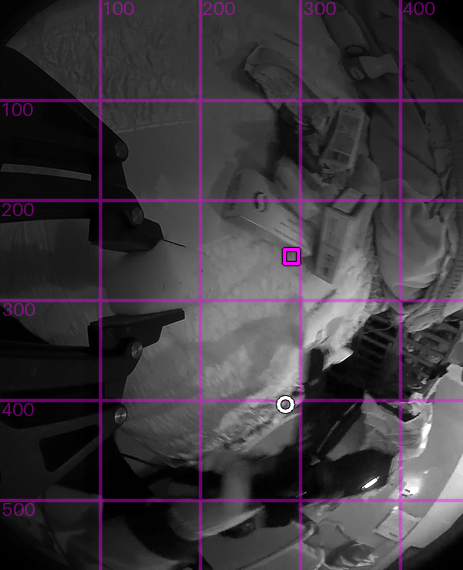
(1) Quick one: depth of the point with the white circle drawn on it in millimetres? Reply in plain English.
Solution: Relative to the camera, the point with the white circle drawn on it sits at a depth of 296 millimeters.
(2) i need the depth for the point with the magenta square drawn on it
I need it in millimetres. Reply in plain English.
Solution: The estimated depth of the point with the magenta square drawn on it from the camera is 233 millimeters.
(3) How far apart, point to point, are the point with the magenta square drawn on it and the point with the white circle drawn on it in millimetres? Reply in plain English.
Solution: Measured in 3D, the distance from the point with the magenta square drawn on it to the point with the white circle drawn on it is 228 millimeters.
